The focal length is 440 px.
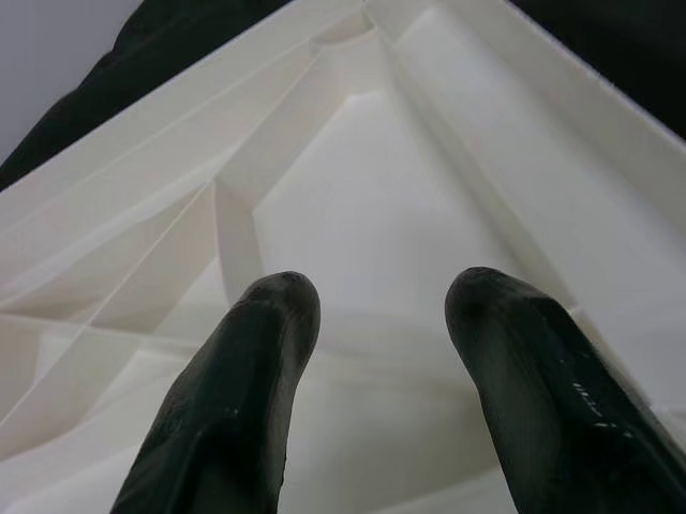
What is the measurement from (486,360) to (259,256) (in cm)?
14.1

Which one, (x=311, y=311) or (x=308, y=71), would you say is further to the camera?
(x=308, y=71)

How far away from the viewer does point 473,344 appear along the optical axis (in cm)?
8.8

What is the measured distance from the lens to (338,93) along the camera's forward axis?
0.227 metres

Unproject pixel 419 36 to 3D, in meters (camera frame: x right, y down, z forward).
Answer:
(0.038, -0.114, 0.228)

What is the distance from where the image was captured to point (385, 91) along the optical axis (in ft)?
0.726

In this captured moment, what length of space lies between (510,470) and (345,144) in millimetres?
170

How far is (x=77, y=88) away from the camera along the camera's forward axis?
1.445 ft

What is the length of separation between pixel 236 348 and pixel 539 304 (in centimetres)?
4.9

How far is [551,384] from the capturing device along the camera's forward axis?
0.199 ft

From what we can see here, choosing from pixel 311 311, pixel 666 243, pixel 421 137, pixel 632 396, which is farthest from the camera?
pixel 421 137

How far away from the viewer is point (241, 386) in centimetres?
6.0

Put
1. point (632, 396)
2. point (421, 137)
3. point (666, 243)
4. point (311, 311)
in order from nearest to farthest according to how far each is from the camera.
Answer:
point (632, 396)
point (311, 311)
point (666, 243)
point (421, 137)

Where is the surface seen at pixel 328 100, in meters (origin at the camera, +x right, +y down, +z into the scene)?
(-0.010, -0.080, 0.225)

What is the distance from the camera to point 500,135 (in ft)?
0.576

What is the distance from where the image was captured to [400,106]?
0.213 metres

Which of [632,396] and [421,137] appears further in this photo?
[421,137]

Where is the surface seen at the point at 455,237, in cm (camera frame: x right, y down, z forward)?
(4.0, -0.7, 16.4)

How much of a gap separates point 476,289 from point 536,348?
0.023 m

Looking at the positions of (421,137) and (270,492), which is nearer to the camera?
(270,492)

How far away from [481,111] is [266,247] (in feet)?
0.367

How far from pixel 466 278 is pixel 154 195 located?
191mm

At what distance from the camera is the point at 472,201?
16.8 cm
